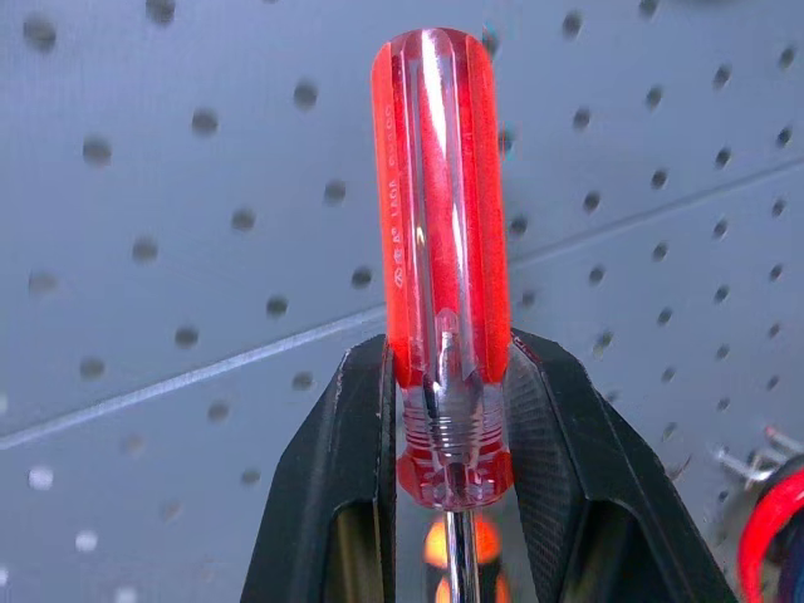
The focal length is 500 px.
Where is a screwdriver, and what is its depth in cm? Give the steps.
Position in the image: (442, 220)
Edges: (387, 320), (509, 312)
Apparent size = √((509 − 387)² + (320 − 312)²) = 122 px
Real size ≈ 2.2 cm
Depth = focal length × real size / apparent size = 500 × 2.2 / 122 = 9.0 cm
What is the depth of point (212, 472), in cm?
16.0
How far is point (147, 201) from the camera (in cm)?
12.9
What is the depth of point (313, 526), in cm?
5.8
